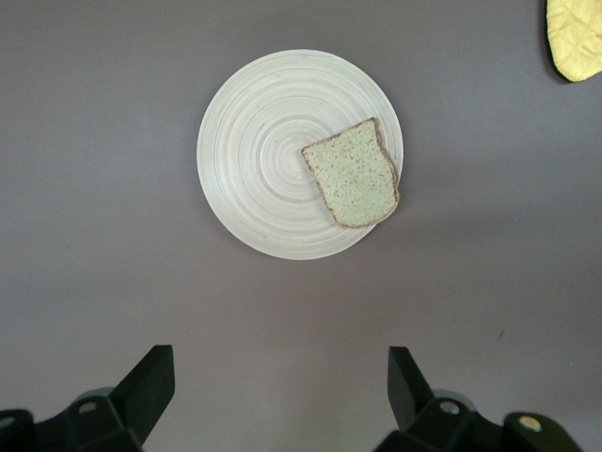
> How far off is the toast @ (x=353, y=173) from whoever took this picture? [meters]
It's roughly 0.534 meters from the lens.
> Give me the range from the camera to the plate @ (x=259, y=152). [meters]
Looks like 0.563 meters.
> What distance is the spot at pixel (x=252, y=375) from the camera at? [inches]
About 25.5 inches from the camera.
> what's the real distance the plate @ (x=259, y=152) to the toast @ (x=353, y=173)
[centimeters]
Roughly 14.9 centimeters in a straight line.
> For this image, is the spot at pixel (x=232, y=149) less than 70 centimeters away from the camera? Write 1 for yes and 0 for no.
1
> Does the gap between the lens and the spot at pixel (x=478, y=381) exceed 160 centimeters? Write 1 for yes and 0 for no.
0
